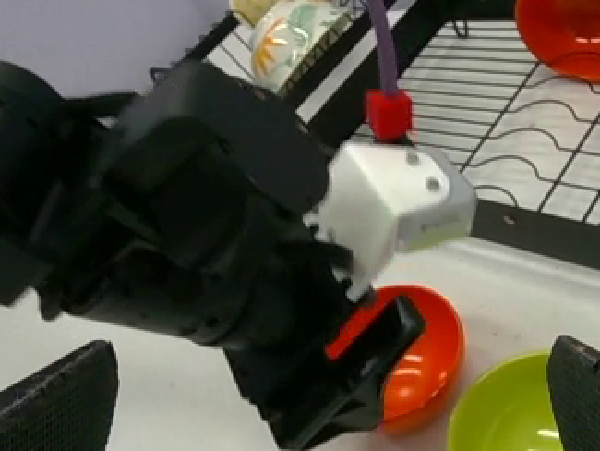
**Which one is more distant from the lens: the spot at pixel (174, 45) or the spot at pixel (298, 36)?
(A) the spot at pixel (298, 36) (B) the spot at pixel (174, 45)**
B

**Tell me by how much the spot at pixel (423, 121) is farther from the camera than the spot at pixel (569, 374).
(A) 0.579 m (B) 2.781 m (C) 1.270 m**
A

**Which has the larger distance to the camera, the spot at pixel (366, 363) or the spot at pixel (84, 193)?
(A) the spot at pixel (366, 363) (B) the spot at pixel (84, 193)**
A

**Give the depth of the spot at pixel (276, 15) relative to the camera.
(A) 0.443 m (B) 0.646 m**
B

